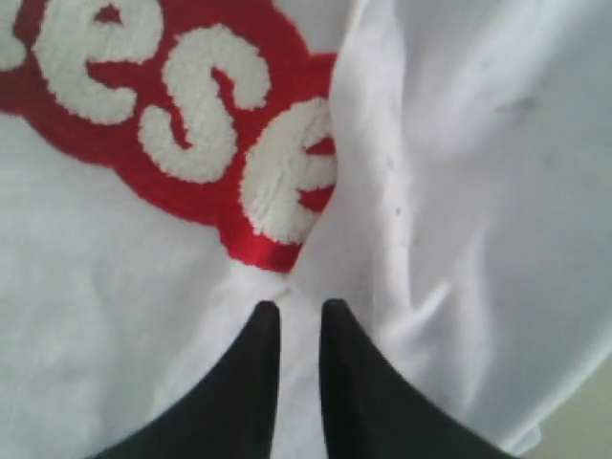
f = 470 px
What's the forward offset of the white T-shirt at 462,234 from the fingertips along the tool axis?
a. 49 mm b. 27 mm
b.
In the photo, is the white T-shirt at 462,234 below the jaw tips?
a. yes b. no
b.
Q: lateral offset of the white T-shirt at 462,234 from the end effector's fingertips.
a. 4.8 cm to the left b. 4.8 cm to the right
b.
